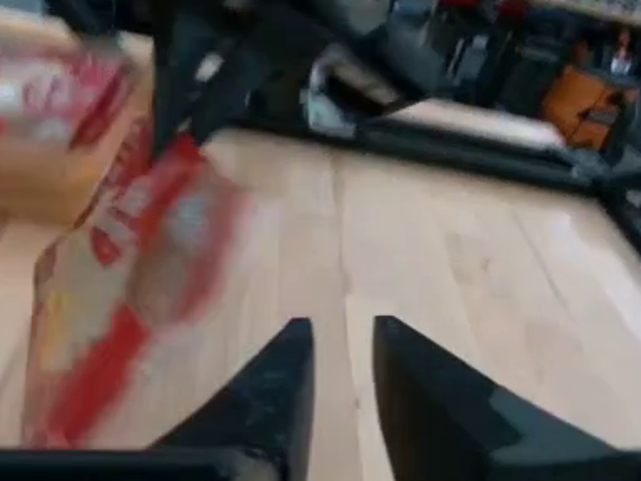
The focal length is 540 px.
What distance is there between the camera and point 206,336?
0.32 m

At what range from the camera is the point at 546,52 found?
2659 millimetres

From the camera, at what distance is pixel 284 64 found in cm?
21.6

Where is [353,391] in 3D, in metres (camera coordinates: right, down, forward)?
(0.018, 0.088, 0.317)

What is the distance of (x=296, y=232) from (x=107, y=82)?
18.5 centimetres

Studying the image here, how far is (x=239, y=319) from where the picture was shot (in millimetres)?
337

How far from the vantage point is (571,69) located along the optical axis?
8.914 ft

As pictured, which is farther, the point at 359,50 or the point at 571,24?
the point at 571,24

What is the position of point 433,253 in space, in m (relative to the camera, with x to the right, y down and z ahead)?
(0.091, 0.010, 0.447)

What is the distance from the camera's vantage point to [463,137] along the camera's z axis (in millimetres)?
601

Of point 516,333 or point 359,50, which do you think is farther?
point 516,333

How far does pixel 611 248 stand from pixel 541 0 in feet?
8.24

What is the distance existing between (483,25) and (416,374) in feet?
9.54

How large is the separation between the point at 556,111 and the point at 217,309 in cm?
280.4

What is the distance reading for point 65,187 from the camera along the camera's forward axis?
336 mm

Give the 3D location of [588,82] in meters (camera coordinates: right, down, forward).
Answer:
(1.283, -0.759, 2.677)

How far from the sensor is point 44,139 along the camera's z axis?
1.076 feet

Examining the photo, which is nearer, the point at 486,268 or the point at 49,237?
the point at 49,237

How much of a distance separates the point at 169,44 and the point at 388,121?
40.4cm

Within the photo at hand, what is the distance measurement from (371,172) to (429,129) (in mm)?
112

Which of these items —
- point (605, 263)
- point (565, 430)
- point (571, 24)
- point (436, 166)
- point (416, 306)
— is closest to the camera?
point (565, 430)

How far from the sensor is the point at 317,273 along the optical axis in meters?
0.39

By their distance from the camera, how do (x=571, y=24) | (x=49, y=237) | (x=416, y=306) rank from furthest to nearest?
(x=571, y=24)
(x=416, y=306)
(x=49, y=237)
